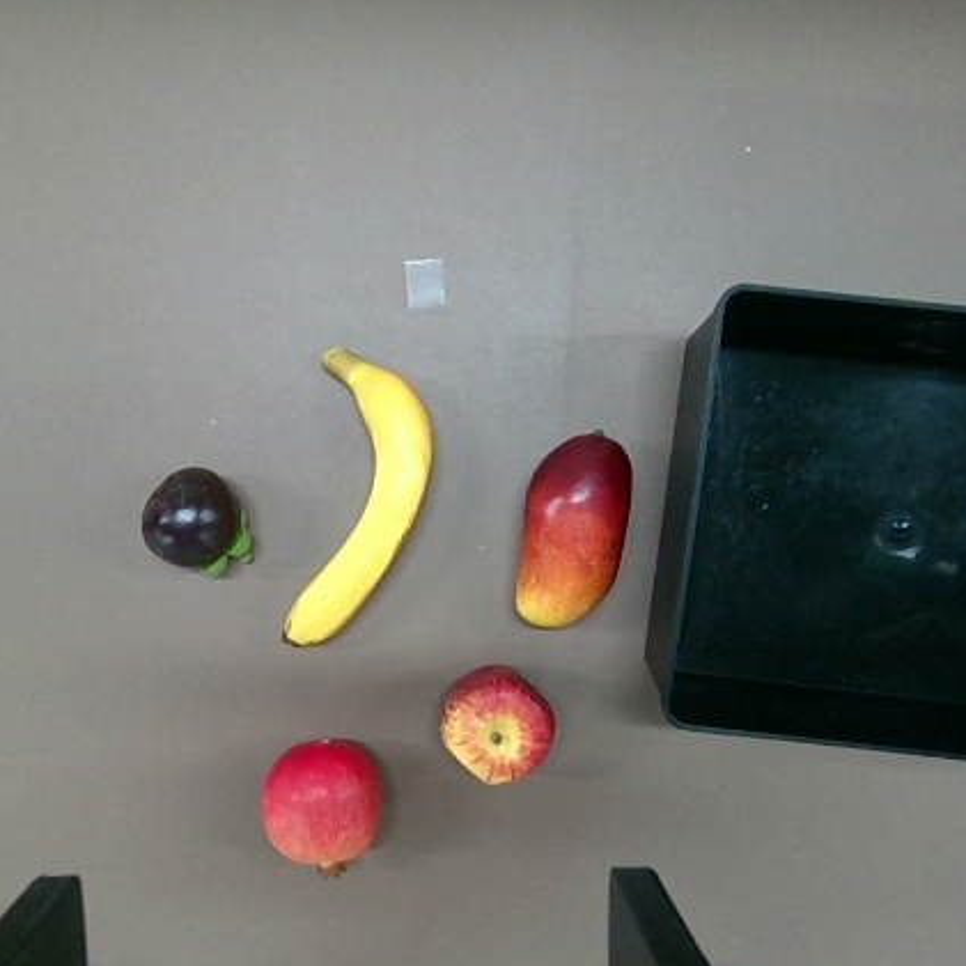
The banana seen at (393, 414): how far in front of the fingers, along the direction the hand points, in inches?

15.4 in

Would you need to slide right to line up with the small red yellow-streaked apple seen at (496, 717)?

yes

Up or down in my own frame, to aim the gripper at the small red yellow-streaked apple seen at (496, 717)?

down

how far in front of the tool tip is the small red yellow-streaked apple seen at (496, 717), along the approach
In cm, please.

36.4 cm

